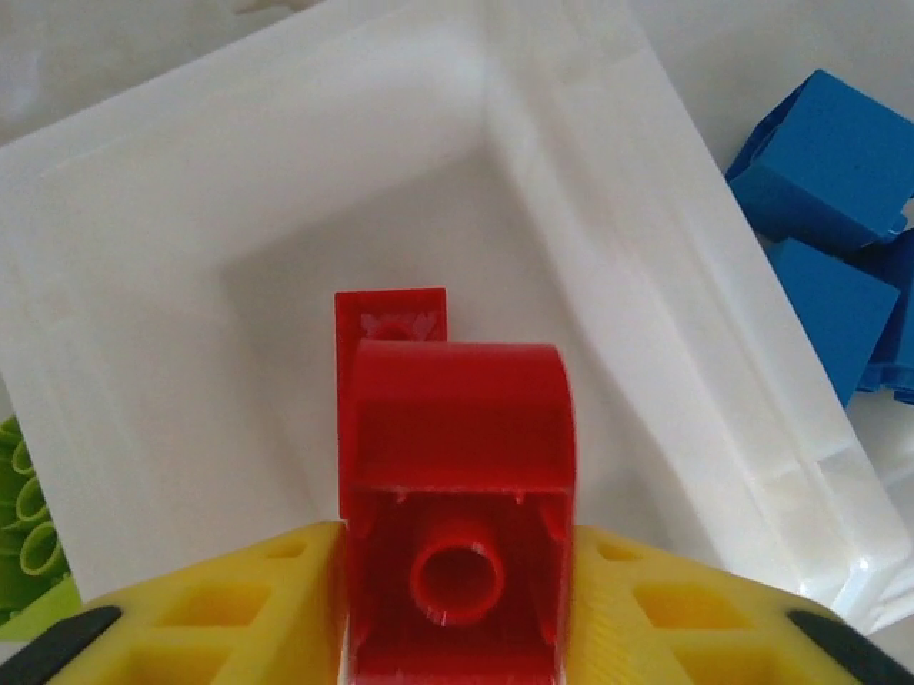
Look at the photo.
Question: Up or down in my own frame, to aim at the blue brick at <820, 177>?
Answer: up

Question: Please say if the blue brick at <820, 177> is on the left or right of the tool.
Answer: right

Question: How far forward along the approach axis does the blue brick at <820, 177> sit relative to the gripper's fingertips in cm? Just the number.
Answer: 8.4

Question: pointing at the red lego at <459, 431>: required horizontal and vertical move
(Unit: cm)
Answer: right 0.1 and up 2.7

